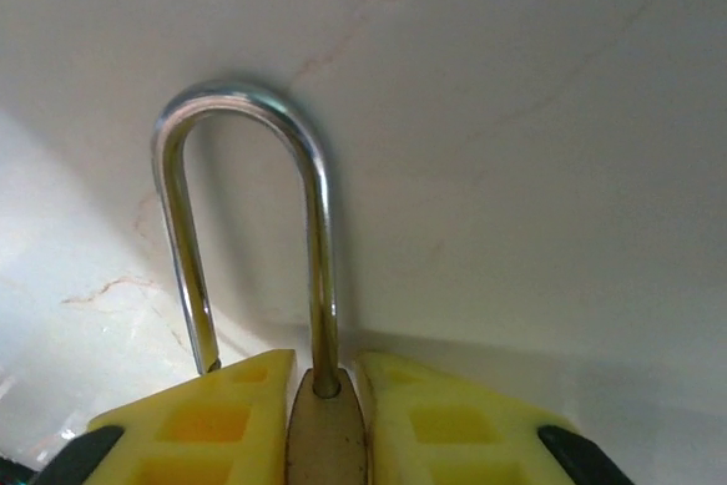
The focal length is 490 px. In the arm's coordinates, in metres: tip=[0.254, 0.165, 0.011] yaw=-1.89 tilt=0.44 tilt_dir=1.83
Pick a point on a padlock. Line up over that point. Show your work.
Padlock: pixel (328, 448)
Going straight down, the gripper lands at: (336, 365)
Error right in the picture ≈ 0.005 m
Error up in the picture ≈ 0.009 m, ignoring height (the point only appears below the landing spot because of the viewpoint)
Picture right, in the arm's axes = (cos(yaw), sin(yaw)) = (cos(-1.89), sin(-1.89)) = (-0.314, -0.949)
Picture up, in the arm's axes = (-sin(yaw), cos(yaw)) = (0.949, -0.314)
Move = error right · picture right + error up · picture up = 0.005 · (-0.314, -0.949) + 0.009 · (0.949, -0.314) = (0.007, -0.008) m
Target = tip + move = (0.254, 0.165) + (0.007, -0.008) = (0.261, 0.157) m
Distance to move = √(0.007² + (-0.008)²) = 0.011 m
Lined up already (within 0.02 m)? 0.011 < 0.02, so yes
